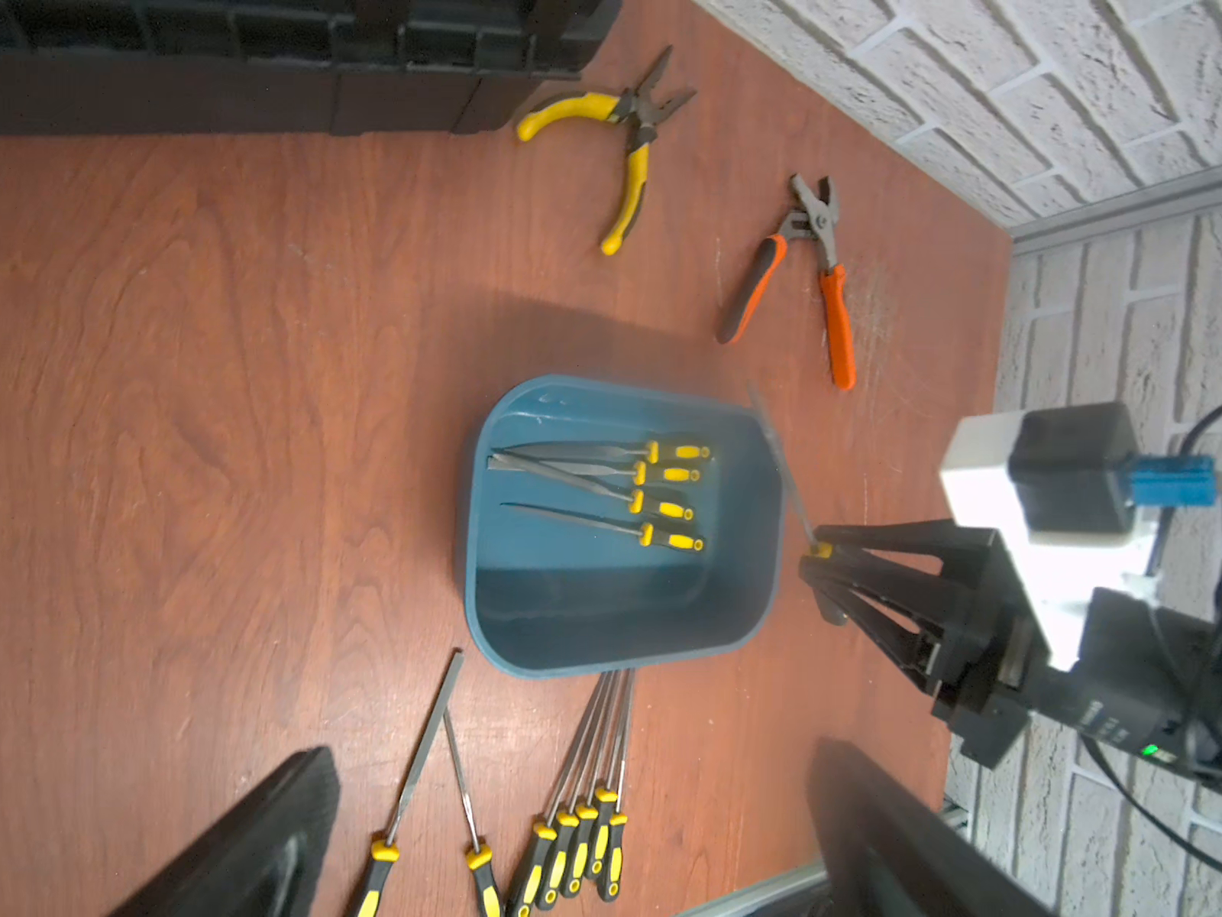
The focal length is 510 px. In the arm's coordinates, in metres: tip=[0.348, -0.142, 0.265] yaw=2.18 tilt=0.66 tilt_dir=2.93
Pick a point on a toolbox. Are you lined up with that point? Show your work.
Toolbox: pixel (580, 603)
Going straight down, the gripper lands at: (372, 547)
Gap right in the picture ~ 0.143 m
Gap up in the picture ~ -0.051 m
Picture right, in the arm's axes = (cos(yaw), sin(yaw)) = (cos(2.18), sin(2.18)) = (-0.572, 0.820)
Picture up, in the arm's axes = (-sin(yaw), cos(yaw)) = (-0.820, -0.572)
Move = gap right * picture right + gap up * picture up = 0.143 * (-0.572, 0.820) + (-0.051) * (-0.820, -0.572) = (-0.040, 0.146) m
Goal = tip + move = (0.348, -0.142) + (-0.040, 0.146) = (0.308, 0.004) m
Length of the move = sqrt((-0.040)**2 + 0.146**2) = 0.151 m
Lined up (within 0.02 m)? 0.151 >= 0.02, so no
